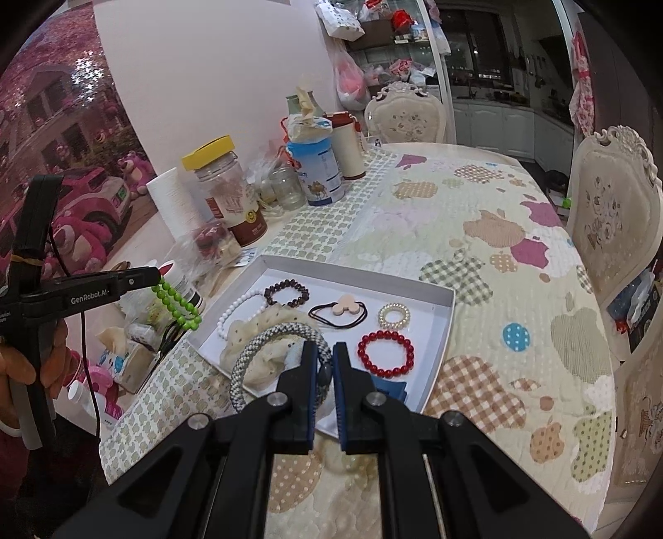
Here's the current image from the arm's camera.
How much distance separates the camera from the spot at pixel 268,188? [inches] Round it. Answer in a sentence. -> The spot at pixel 268,188 lies at roughly 25 inches from the camera.
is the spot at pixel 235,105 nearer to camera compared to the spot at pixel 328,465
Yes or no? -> No.
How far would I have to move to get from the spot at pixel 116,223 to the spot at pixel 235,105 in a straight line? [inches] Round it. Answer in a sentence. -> The Euclidean distance from the spot at pixel 116,223 to the spot at pixel 235,105 measures 20 inches.
